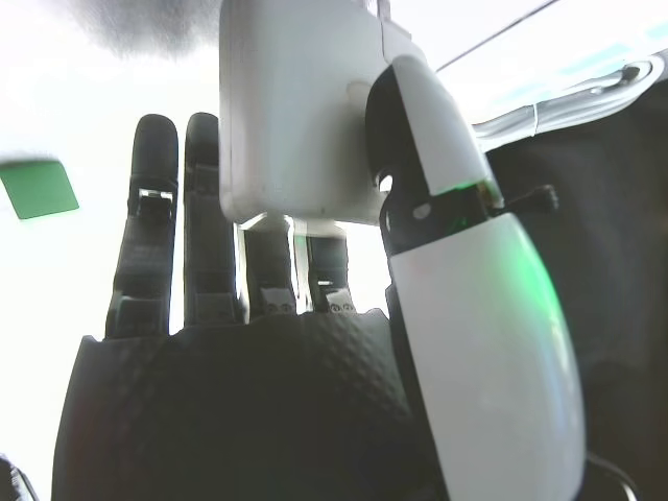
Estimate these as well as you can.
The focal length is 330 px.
<question>Determine whether pixel (664, 436) is located at a distance greater than 400mm from the camera. Return a boolean.</question>
<answer>True</answer>
<question>I'd like the distance from the camera to pixel (134, 30). (Unit: mm)</question>
<answer>142</answer>
<question>Seen from the camera, which is farther off, pixel (20, 253) or pixel (80, 137)?</question>
<answer>pixel (20, 253)</answer>
<question>Estimate how far from the lens pixel (80, 136) is. (Unit: mm)</question>
<answer>180</answer>
<question>From where this photo was taken, how far away is pixel (151, 29) (mm)?</question>
<answer>145</answer>
<question>Give me the depth of pixel (554, 168). (Unit: mm)</question>
<answer>626</answer>
<question>Estimate how far pixel (80, 136) lies from pixel (134, 30) in the physical scene. (Unit: mm)</question>
<answer>73</answer>
